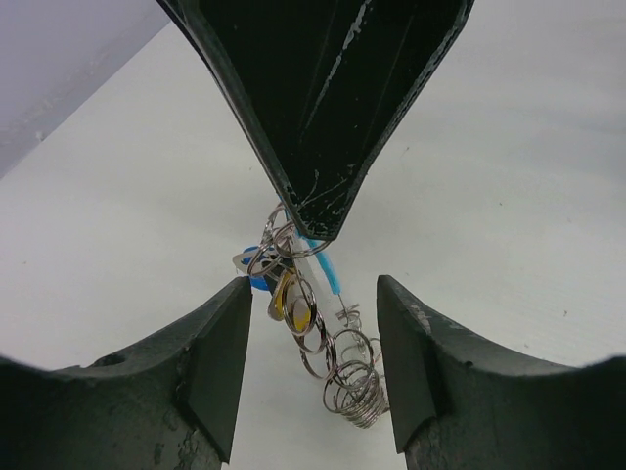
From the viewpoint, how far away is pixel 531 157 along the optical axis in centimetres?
35.7

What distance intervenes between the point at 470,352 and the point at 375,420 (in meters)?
0.212

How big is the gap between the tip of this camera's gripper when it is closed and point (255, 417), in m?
0.175

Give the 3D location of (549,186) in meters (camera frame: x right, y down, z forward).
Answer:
(0.205, -0.042, 0.336)

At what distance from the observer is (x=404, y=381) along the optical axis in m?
0.100

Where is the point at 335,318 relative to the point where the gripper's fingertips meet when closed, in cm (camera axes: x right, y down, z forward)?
(1.6, 4.8, 15.7)

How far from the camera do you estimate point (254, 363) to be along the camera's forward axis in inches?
11.74

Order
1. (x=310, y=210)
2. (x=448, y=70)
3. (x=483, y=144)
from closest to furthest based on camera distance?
1. (x=310, y=210)
2. (x=483, y=144)
3. (x=448, y=70)

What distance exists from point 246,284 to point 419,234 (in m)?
0.229

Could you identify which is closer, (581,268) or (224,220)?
(581,268)

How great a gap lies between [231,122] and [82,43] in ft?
1.014

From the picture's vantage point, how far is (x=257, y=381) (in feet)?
0.951

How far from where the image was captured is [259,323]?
316 mm

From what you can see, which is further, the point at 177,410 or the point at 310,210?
the point at 310,210

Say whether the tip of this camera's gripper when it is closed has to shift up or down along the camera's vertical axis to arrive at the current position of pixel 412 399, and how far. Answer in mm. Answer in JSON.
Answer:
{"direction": "down", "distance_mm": 21}

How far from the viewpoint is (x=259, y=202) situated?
39.1 centimetres

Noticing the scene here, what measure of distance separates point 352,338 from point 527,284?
0.141m

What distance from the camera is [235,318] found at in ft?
0.383

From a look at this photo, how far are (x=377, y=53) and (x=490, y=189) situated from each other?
0.952 feet

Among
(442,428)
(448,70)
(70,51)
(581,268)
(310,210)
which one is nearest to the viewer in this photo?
(442,428)

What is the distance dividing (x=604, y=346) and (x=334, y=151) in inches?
10.39

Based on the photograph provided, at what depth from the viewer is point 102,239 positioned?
405 millimetres

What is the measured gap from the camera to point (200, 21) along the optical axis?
0.076 m

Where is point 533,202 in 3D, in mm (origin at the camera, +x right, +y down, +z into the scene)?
(187, -28, 330)

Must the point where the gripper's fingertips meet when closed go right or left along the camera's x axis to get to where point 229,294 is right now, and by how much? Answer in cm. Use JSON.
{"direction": "left", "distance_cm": 2.6}

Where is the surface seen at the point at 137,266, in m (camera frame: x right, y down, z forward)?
(-0.179, 0.032, 0.375)

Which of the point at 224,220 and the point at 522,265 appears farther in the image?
the point at 224,220
